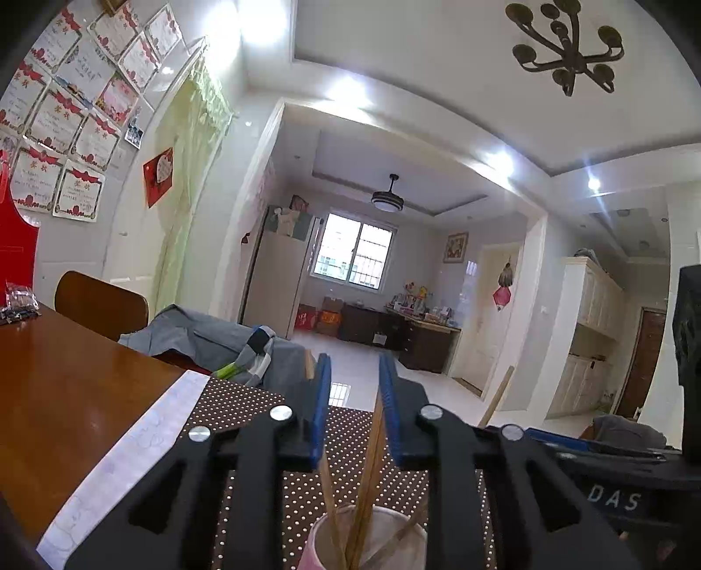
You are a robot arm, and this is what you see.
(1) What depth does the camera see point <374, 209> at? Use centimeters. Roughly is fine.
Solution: Approx. 453 centimeters
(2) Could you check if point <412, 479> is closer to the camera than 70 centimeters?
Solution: Yes
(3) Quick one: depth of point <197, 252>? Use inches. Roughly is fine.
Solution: Approx. 72 inches
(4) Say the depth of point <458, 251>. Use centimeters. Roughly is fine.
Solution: Approx. 408 centimeters
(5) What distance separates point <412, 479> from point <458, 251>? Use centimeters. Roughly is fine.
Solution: Approx. 419 centimeters
